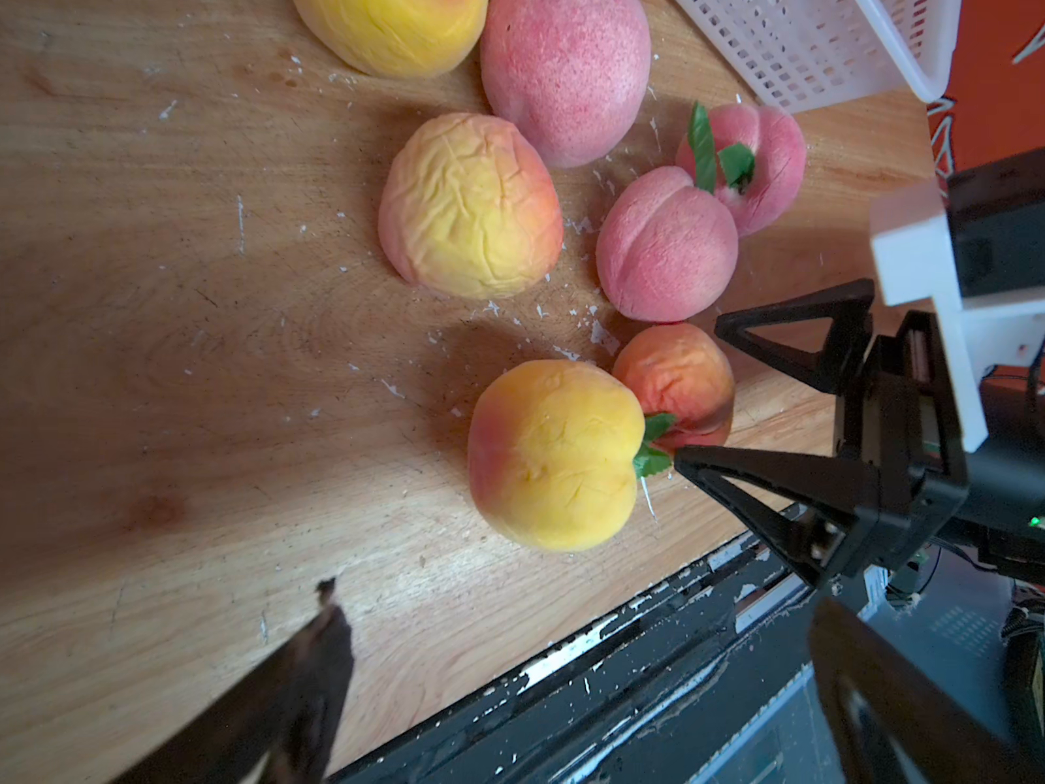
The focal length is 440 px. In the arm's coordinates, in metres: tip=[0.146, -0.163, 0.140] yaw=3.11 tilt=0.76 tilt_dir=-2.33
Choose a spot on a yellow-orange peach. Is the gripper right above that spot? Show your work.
Yellow-orange peach: at (674, 368)
Going straight down, the gripper lands at: (420, 516)
Gap right in the image ≈ 0.103 m
Gap up in the image ≈ 0.062 m
Image right, in the arm's axes = (cos(yaw), sin(yaw)) = (cos(3.11), sin(3.11)) = (-1.000, 0.032)
Image up, in the arm's axes = (-sin(yaw), cos(yaw)) = (-0.032, -1.000)
Move = gap right * image right + gap up * image up = 0.103 * (-1.000, 0.032) + 0.062 * (-0.032, -1.000) = (-0.105, -0.059) m
Target = tip + move = (0.146, -0.163) + (-0.105, -0.059) = (0.041, -0.222) m
Length of the move = sqrt((-0.105)^2 + (-0.059)^2) = 0.120 m
Lined up (within 0.02 m)? 0.120 >= 0.02, so no
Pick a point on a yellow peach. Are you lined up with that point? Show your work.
Yellow peach: at (556, 417)
Going straight down, the gripper lands at: (420, 516)
Gap right in the image ≈ 0.032 m
Gap up in the image ≈ 0.042 m
Image right, in the arm's axes = (cos(yaw), sin(yaw)) = (cos(3.11), sin(3.11)) = (-1.000, 0.032)
Image up, in the arm's axes = (-sin(yaw), cos(yaw)) = (-0.032, -1.000)
Move = gap right * image right + gap up * image up = 0.032 * (-1.000, 0.032) + 0.042 * (-0.032, -1.000) = (-0.033, -0.041) m
Target = tip + move = (0.146, -0.163) + (-0.033, -0.041) = (0.113, -0.204) m
Length of the move = sqrt((-0.033)^2 + (-0.041)^2) = 0.053 m
Lined up (within 0.02 m)? 0.053 >= 0.02, so no
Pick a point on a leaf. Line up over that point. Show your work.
Leaf: at (700, 126)
Going straight down, the gripper lands at: (420, 516)
Gap right in the image ≈ 0.118 m
Gap up in the image ≈ 0.176 m
Image right, in the arm's axes = (cos(yaw), sin(yaw)) = (cos(3.11), sin(3.11)) = (-1.000, 0.032)
Image up, in the arm's axes = (-sin(yaw), cos(yaw)) = (-0.032, -1.000)
Move = gap right * image right + gap up * image up = 0.118 * (-1.000, 0.032) + 0.176 * (-0.032, -1.000) = (-0.124, -0.172) m
Target = tip + move = (0.146, -0.163) + (-0.124, -0.172) = (0.022, -0.335) m
Length of the move = sqrt((-0.124)^2 + (-0.172)^2) = 0.212 m
Lined up before the move (within 0.02 m)? 0.212 >= 0.02, so no
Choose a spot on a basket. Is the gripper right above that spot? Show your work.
Basket: at (814, 53)
Going straight down, the gripper lands at: (420, 516)
Gap right in the image ≈ 0.234 m
Gap up in the image ≈ 0.265 m
Image right, in the arm's axes = (cos(yaw), sin(yaw)) = (cos(3.11), sin(3.11)) = (-1.000, 0.032)
Image up, in the arm's axes = (-sin(yaw), cos(yaw)) = (-0.032, -1.000)
Move = gap right * image right + gap up * image up = 0.234 * (-1.000, 0.032) + 0.265 * (-0.032, -1.000) = (-0.242, -0.258) m
Target = tip + move = (0.146, -0.163) + (-0.242, -0.258) = (-0.096, -0.421) m
Length of the move = sqrt((-0.242)^2 + (-0.258)^2) = 0.354 m
Lined up (within 0.02 m)? 0.354 >= 0.02, so no
